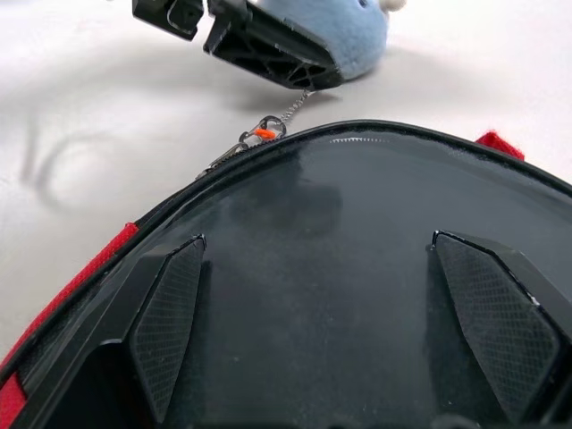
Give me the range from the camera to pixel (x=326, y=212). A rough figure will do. ~12 centimeters.
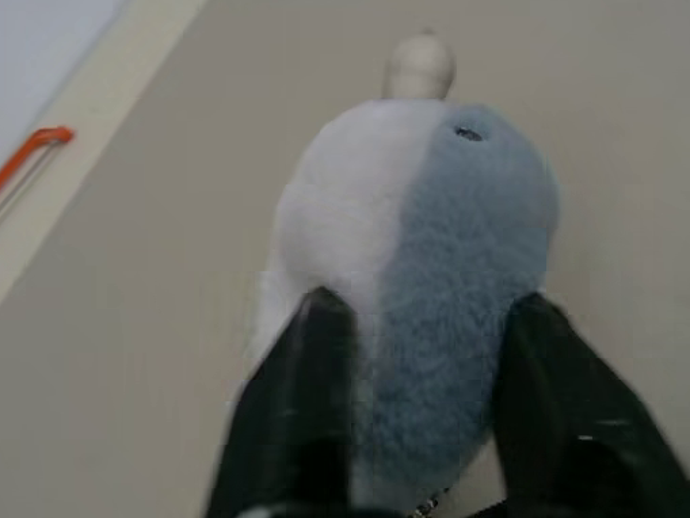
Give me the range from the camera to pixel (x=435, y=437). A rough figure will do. ~8 centimeters.
